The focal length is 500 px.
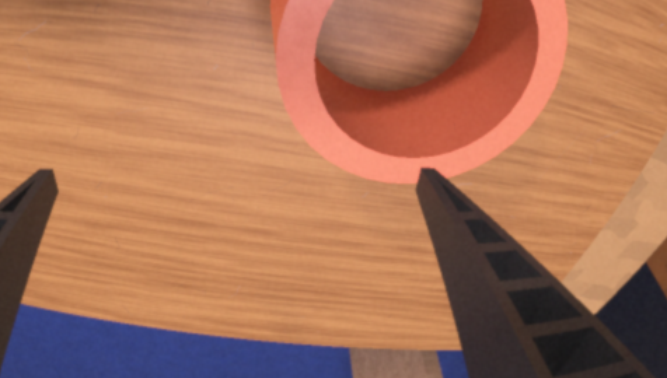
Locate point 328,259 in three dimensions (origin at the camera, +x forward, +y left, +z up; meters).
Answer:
(0.278, 0.002, -0.040)

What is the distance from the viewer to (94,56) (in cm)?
18.1

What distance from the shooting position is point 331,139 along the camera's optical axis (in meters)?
0.166

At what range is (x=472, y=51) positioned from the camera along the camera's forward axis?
0.651 ft

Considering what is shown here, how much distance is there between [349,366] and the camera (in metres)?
1.911

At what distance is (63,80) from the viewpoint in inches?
7.29

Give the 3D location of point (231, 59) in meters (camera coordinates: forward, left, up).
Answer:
(0.192, 0.040, 0.052)

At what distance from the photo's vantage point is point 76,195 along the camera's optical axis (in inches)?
8.91

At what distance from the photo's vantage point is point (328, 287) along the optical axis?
0.295m

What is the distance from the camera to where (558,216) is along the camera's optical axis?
28.3cm

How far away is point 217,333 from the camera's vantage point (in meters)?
0.316
